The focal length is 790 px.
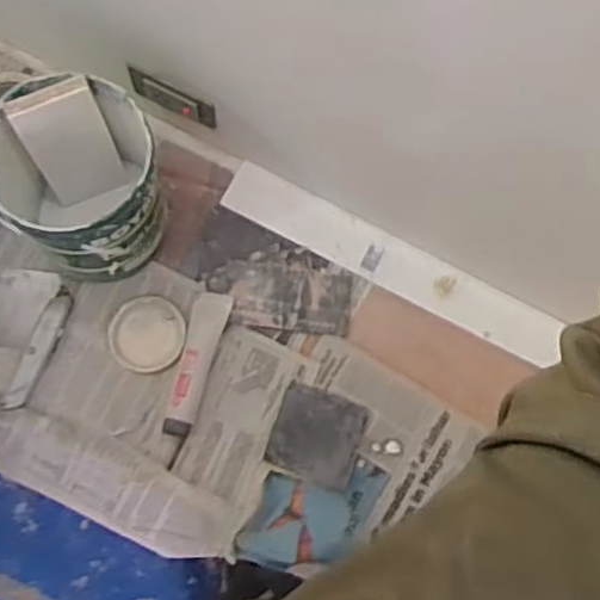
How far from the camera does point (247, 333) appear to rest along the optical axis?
95.2 centimetres

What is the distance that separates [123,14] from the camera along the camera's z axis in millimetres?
884

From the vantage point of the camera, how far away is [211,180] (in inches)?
39.41

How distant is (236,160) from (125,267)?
20.2 centimetres

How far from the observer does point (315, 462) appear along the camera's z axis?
3.018 feet

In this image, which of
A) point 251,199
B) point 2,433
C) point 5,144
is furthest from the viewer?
point 251,199

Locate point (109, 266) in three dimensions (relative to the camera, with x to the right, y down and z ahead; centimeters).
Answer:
(-21.8, -3.8, 89.1)

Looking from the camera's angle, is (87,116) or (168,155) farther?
(168,155)

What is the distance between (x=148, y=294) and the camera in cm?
96.0

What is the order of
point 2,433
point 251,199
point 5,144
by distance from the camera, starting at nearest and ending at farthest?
1. point 5,144
2. point 2,433
3. point 251,199

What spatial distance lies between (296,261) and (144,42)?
12.48 inches

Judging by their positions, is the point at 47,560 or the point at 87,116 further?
the point at 47,560

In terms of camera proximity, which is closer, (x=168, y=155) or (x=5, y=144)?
(x=5, y=144)

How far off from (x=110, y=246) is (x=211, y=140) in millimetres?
238

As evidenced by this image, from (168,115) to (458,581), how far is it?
85.1 cm

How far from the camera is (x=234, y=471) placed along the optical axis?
0.926m

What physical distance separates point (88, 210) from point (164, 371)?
0.213 metres

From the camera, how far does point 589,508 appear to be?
21.9 cm

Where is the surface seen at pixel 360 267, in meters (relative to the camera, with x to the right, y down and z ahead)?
(0.076, -0.041, 1.000)

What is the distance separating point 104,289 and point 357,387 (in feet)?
1.080

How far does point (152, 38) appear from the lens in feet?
2.950

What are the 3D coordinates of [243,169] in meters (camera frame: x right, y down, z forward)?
(-0.072, -0.166, 1.004)

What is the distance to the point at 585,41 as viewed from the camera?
811 mm
